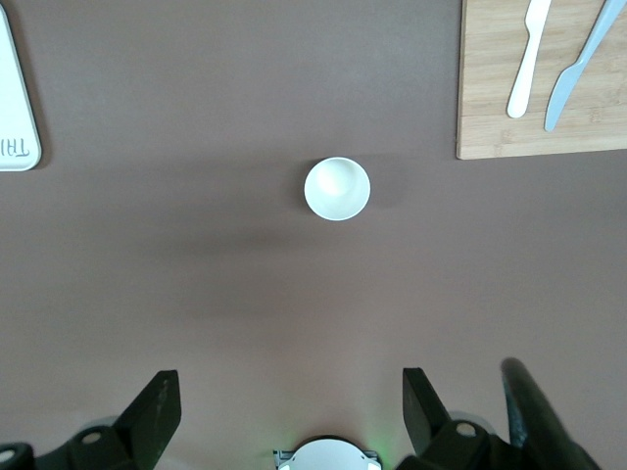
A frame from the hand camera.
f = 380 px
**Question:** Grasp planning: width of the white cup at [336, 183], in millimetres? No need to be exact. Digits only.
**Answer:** 78

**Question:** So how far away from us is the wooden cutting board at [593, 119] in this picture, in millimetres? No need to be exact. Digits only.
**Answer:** 478

